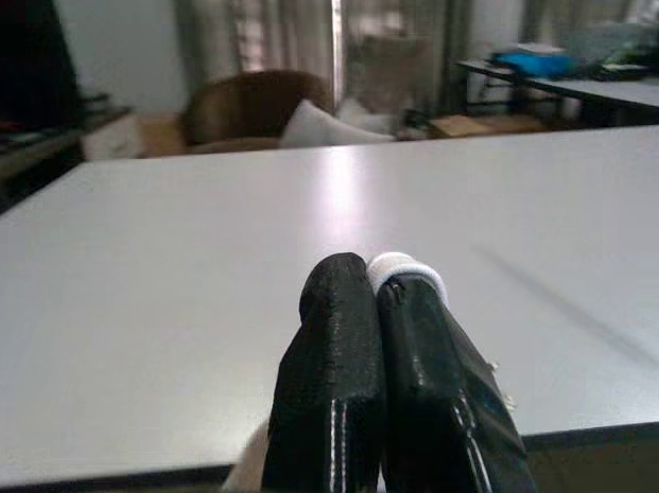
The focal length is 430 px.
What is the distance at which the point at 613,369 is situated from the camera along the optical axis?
0.282 m

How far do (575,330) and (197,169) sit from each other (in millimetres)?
711

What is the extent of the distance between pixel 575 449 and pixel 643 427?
4.2 cm

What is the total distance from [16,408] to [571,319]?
0.402 meters

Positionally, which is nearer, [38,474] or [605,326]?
[38,474]

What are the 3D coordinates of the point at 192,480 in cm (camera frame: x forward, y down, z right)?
(23.4, 12.8, -7.5)

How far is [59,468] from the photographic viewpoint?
9.64 inches

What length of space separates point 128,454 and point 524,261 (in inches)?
14.14

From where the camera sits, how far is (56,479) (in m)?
0.238

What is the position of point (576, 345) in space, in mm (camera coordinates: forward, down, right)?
(306, 71, 178)

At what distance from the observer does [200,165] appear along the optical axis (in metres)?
0.849

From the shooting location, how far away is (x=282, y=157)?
2.805ft

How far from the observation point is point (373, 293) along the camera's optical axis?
0.267 ft

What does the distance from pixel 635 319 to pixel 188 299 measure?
369 millimetres

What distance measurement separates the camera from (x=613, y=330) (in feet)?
1.042

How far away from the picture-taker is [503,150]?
840 mm

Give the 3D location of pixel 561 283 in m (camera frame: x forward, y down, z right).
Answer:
(0.374, 0.033, 0.204)

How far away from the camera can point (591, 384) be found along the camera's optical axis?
0.894ft

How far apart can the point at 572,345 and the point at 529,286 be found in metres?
0.076
